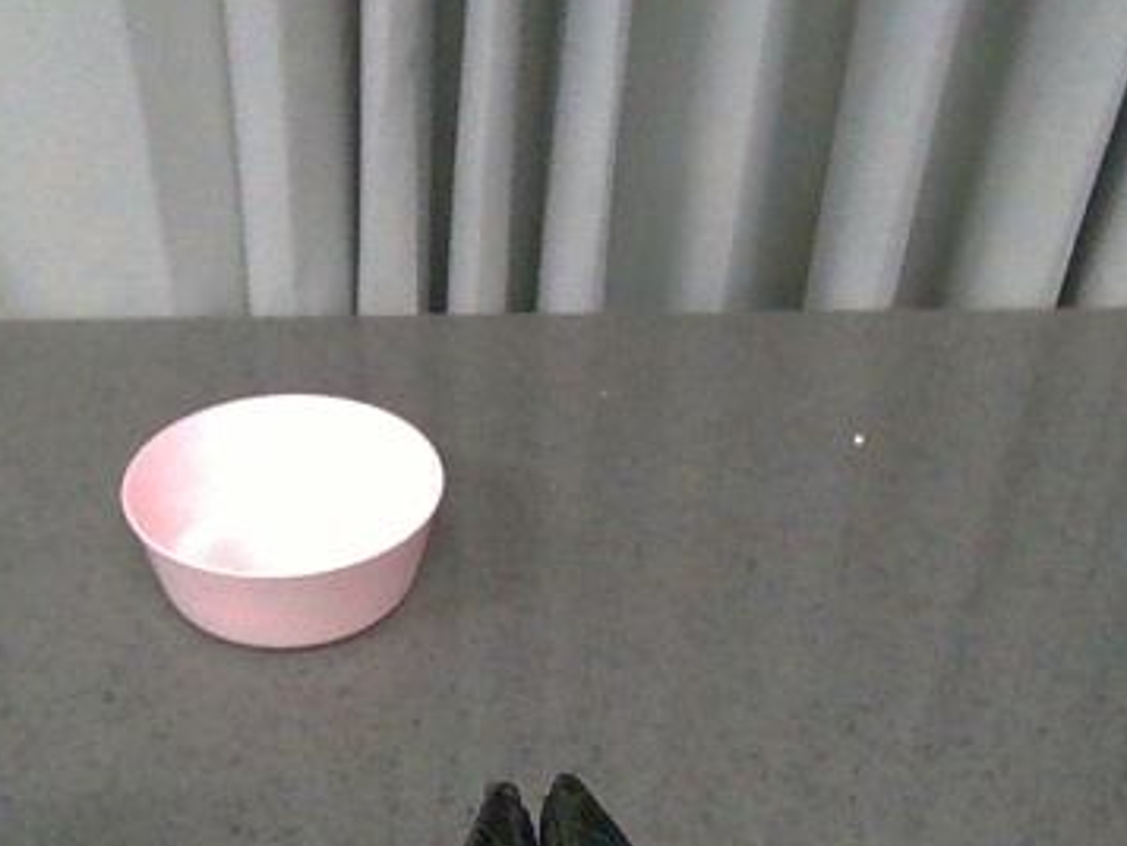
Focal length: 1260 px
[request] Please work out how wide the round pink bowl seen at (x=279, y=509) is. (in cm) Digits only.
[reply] 11.4
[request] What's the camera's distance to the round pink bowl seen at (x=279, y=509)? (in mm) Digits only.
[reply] 531
